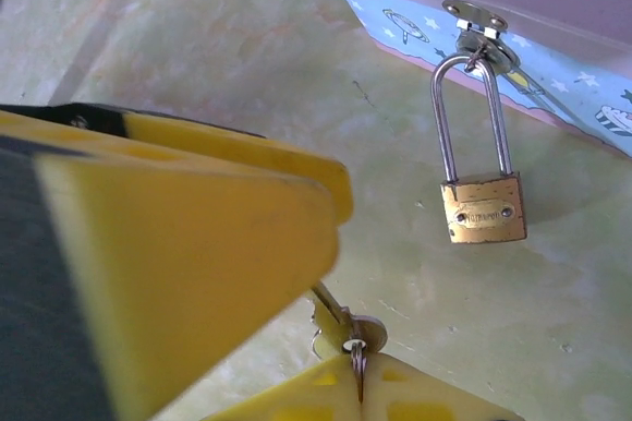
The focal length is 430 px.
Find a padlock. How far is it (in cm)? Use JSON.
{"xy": [483, 205], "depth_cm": 16.3}
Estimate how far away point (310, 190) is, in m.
0.07
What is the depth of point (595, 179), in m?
0.17
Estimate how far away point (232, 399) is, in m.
0.21
